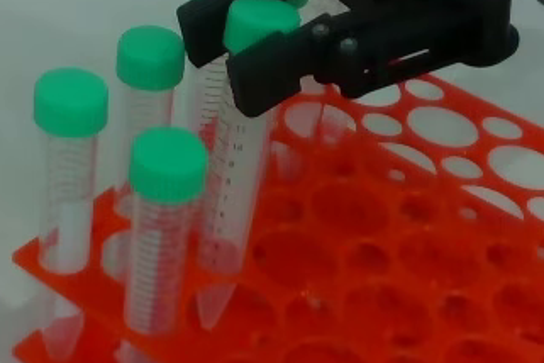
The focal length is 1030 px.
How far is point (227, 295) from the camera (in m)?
0.328
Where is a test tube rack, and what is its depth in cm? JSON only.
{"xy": [451, 285], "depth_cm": 35.7}
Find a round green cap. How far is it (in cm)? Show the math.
Position in the image: (70, 95)
Opposite edges: (34, 103), (107, 103)
Apparent size = 107 - 34 = 73 px
True size ≈ 1.9 cm
Distance = focal length · true size / apparent size = 1030 · 1.9 / 73 = 26.8 cm
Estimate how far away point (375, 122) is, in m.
0.430
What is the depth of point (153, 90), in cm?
30.1
